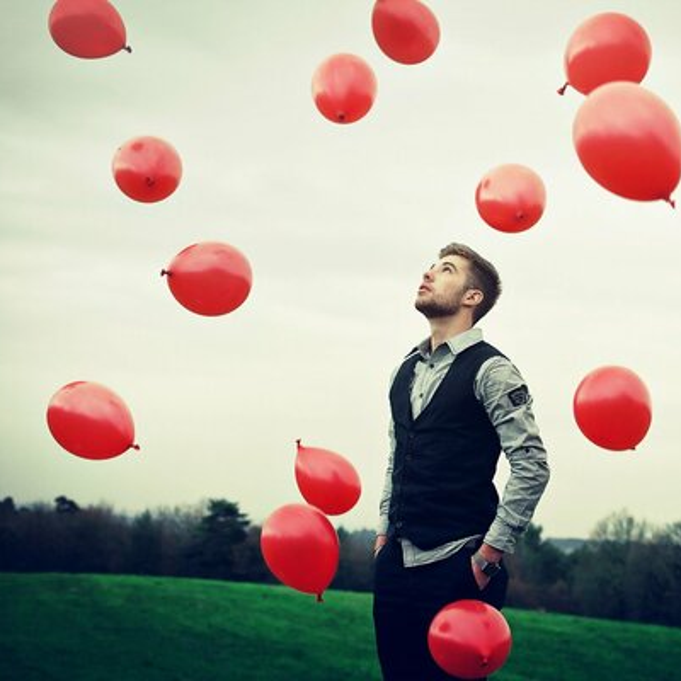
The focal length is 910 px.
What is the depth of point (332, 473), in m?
3.703
